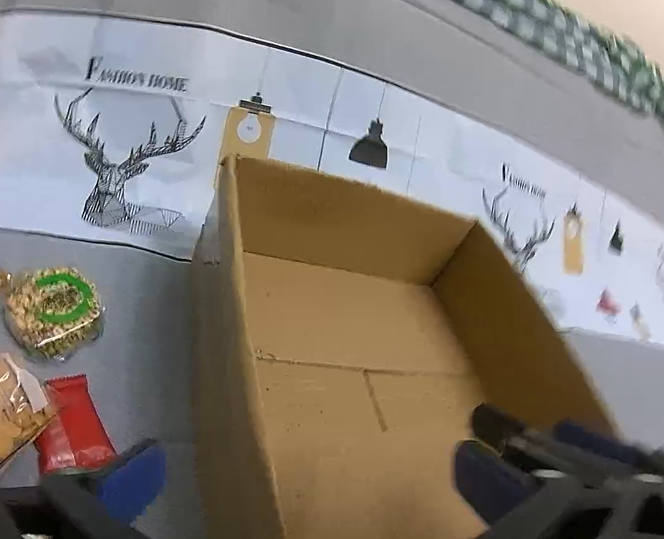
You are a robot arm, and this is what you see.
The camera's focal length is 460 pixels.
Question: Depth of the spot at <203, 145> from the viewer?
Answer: 53.8 centimetres

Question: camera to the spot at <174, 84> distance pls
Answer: 50.1 centimetres

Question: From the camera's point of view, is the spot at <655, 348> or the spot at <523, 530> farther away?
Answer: The spot at <655, 348>

